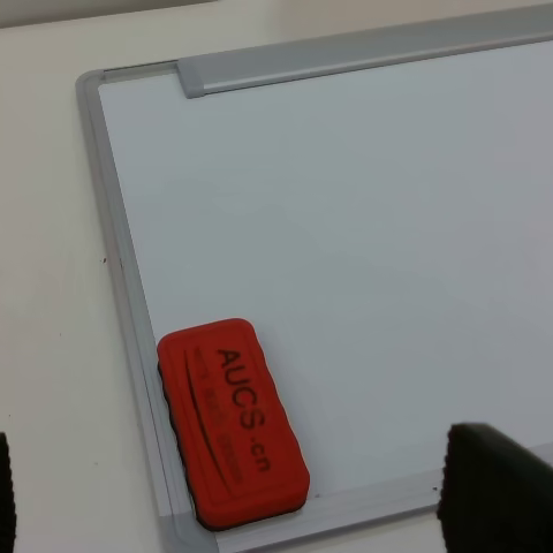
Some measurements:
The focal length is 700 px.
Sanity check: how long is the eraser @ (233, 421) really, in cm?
11.0 cm
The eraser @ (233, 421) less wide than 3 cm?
No
